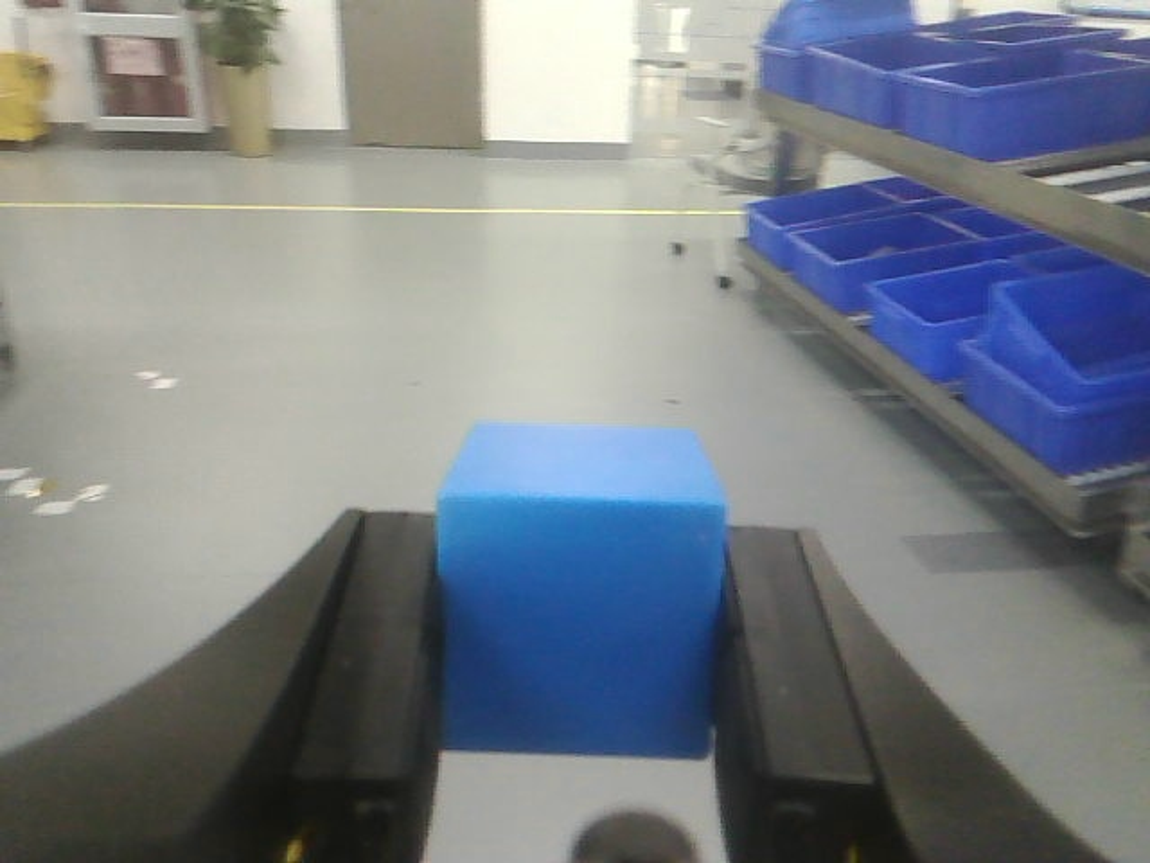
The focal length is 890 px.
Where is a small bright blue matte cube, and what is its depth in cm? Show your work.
Position in the image: (579, 583)
Opposite edges: (440, 584), (722, 595)
Size in the image = √((722 - 440)² + (595 - 584)²) = 282 px
Actual size ≈ 3.5 cm
Distance = focal length · actual size / size in the image = 890 · 3.5 / 282 = 11.0 cm
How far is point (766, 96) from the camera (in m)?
2.930
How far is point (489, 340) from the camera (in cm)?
276.1
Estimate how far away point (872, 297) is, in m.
2.371
